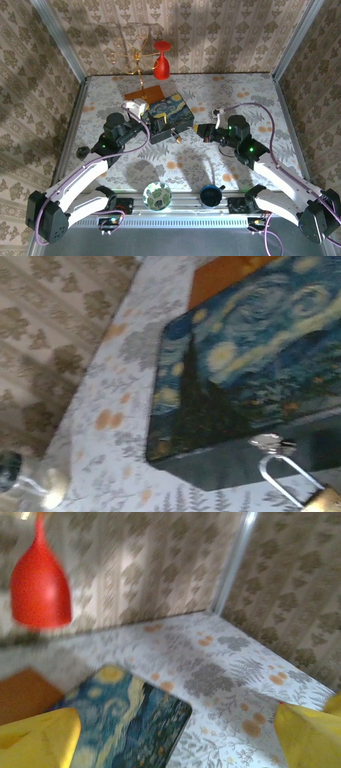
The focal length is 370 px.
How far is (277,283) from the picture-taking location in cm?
33.1

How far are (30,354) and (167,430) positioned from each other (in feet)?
1.662

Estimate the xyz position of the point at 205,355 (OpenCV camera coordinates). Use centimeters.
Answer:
(3.3, -2.6, 35.0)

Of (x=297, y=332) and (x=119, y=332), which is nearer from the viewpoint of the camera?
(x=297, y=332)

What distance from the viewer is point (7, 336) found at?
0.710 m

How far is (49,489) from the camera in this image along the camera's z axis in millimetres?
548

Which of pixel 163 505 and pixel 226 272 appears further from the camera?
pixel 226 272

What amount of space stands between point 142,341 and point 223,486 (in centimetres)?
34.1

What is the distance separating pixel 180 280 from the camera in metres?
0.644

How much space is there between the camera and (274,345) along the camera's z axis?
0.973 feet

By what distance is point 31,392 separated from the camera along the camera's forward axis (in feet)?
2.436

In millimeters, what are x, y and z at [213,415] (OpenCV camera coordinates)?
(35, 26, 304)

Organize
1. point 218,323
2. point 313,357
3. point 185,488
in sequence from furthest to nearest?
point 185,488, point 218,323, point 313,357

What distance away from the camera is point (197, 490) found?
0.386 meters

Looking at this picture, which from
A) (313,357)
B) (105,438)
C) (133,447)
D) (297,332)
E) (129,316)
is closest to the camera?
(313,357)

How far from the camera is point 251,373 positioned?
0.298 m

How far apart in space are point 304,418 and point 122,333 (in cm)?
50.6

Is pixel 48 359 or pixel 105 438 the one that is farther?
pixel 48 359

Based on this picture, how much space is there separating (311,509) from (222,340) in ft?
0.533

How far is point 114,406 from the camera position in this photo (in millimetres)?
590

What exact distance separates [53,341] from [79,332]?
6.3 centimetres

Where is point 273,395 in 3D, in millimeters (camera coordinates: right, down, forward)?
(75, 9, 272)

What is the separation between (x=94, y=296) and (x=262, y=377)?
2.033 ft
